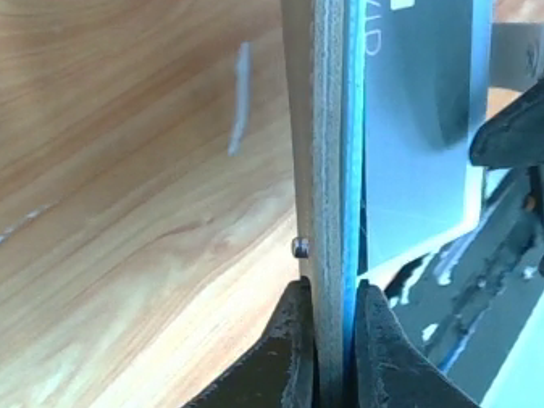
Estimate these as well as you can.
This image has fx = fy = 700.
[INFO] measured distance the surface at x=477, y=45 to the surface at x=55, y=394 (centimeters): 14.3
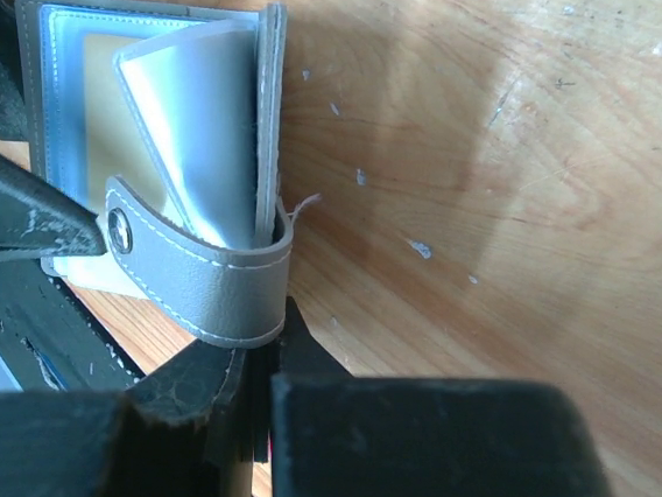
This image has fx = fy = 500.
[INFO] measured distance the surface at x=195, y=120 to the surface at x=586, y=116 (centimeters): 8.4
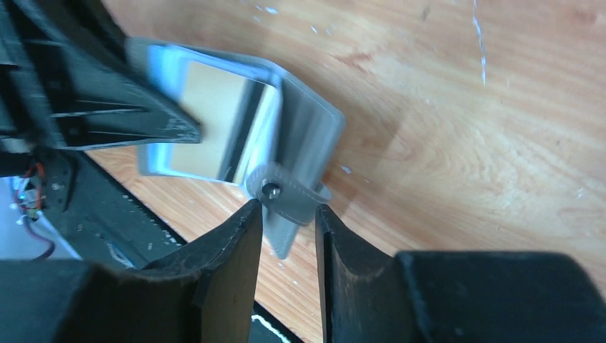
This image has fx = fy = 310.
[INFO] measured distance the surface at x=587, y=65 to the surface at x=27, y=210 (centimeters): 58.9
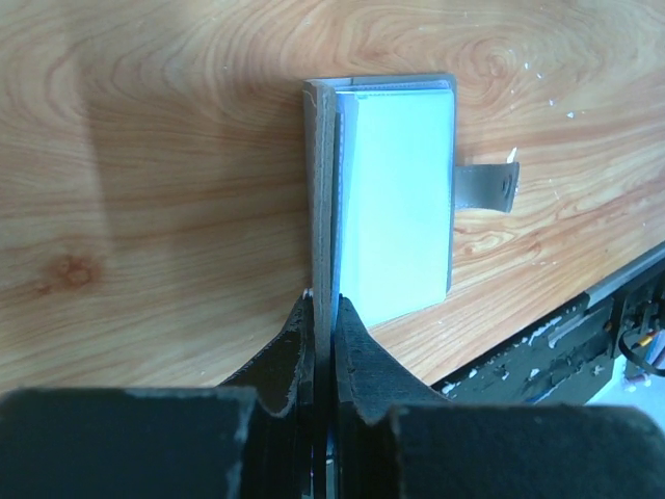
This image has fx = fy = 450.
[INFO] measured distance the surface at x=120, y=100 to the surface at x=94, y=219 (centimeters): 3.4
